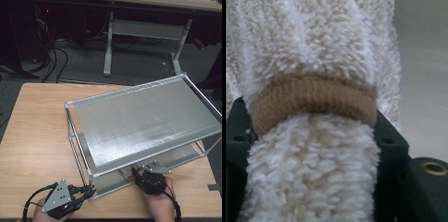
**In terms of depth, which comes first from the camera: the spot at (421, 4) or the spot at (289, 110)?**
The spot at (289, 110), it seems.

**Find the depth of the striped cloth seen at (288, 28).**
It's about 82 mm away.

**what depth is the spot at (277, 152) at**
Maybe 70 mm.

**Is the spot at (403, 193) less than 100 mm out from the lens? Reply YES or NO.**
YES

